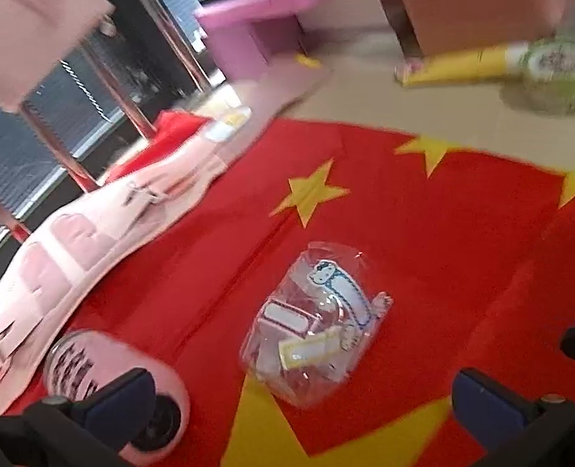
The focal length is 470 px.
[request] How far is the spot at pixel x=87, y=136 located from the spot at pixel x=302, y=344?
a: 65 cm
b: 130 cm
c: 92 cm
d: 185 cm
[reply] a
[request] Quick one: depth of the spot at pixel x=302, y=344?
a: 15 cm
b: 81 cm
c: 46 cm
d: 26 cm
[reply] d
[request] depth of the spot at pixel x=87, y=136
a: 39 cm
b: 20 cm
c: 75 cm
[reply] c
